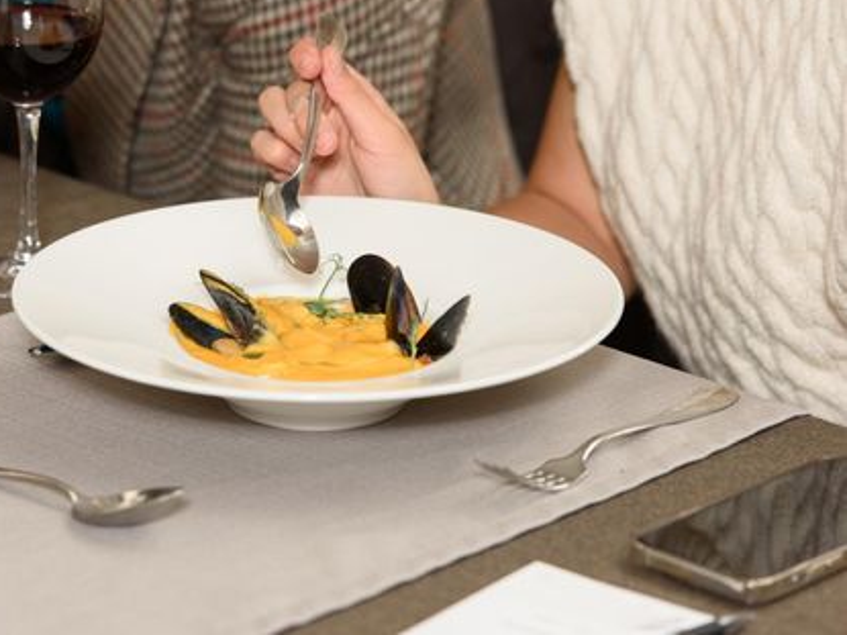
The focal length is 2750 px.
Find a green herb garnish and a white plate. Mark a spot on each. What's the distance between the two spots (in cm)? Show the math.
Green herb garnish: at (321, 301), depth ≈ 144.8 cm
White plate: at (227, 241), depth ≈ 152.1 cm
Offset across the image ≈ 6.1 cm
Depth offset = 152.1 - 144.8 = 7.3 cm
Distance = √(offset across the image² + depth offset²) = √(6.1² + 7.3²) = 9.5 cm
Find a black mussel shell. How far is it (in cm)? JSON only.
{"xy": [401, 313], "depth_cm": 136.3}
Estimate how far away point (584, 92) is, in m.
1.841
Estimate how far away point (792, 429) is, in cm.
135.9
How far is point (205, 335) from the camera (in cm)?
136.8
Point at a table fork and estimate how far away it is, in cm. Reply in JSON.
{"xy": [582, 452], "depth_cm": 130.8}
